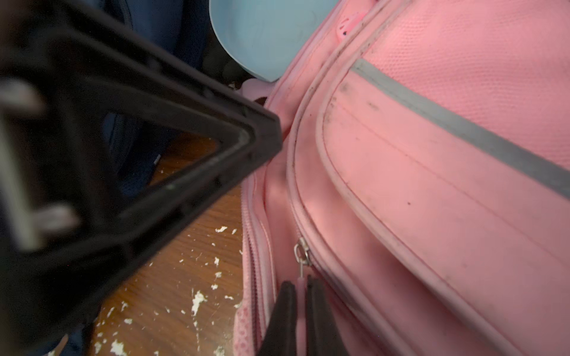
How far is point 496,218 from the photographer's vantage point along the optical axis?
0.080m

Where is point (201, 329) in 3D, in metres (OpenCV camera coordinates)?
(-0.075, 0.125, 0.177)

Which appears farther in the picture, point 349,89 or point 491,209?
point 349,89

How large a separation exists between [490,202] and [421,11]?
0.345 ft

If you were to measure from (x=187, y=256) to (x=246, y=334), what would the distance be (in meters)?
0.133

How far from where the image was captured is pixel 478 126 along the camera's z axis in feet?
0.303

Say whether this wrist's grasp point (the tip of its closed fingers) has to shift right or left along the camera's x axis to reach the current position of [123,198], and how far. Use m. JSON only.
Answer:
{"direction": "left", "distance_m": 0.049}

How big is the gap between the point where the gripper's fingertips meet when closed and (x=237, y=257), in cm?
11.4

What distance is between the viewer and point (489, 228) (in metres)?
0.080

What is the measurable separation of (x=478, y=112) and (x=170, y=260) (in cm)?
27.3

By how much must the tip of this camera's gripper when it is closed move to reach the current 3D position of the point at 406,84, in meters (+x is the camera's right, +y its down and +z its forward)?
(0.066, -0.099, 0.015)

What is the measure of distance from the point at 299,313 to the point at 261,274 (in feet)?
0.162

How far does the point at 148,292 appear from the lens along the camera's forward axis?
0.682 ft

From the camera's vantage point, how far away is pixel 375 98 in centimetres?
11.4

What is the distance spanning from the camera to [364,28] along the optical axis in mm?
130

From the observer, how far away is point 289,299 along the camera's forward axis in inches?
3.27

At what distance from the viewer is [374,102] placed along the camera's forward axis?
11.3 centimetres

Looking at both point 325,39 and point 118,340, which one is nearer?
point 325,39

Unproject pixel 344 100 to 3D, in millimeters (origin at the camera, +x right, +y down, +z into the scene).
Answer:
(36, -43, 120)

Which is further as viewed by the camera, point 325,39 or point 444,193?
point 325,39

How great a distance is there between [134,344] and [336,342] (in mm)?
227

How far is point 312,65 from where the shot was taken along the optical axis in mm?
138

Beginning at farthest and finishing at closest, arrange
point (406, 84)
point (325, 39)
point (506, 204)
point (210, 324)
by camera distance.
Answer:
point (210, 324), point (325, 39), point (406, 84), point (506, 204)

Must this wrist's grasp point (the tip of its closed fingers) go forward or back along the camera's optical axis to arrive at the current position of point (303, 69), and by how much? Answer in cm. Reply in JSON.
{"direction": "forward", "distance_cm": 4.4}

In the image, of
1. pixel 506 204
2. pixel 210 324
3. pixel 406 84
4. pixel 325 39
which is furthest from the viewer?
pixel 210 324

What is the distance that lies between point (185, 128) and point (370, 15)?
0.134 meters

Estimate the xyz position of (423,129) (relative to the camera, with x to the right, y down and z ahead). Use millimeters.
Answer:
(69, -22, 100)
